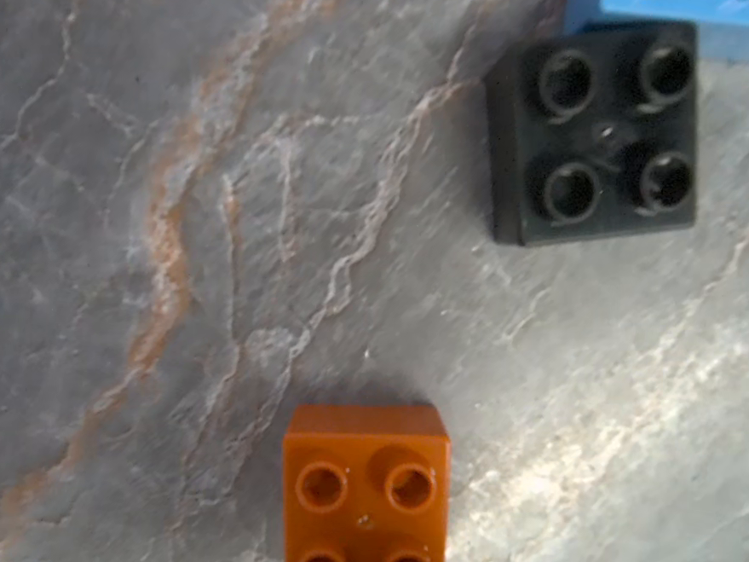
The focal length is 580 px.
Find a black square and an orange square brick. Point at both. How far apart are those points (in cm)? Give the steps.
Black square: pixel (590, 97), depth ≈ 9.2 cm
Orange square brick: pixel (368, 460), depth ≈ 10.6 cm
Difference across the image ≈ 6.7 cm
Depth difference = 10.6 − 9.2 = 1.4 cm
Total distance = √(difference across the image² + depth difference²) = √(6.7² + 1.4²) = 6.8 cm
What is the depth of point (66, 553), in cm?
13.3
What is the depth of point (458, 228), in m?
0.120
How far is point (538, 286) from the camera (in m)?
0.122
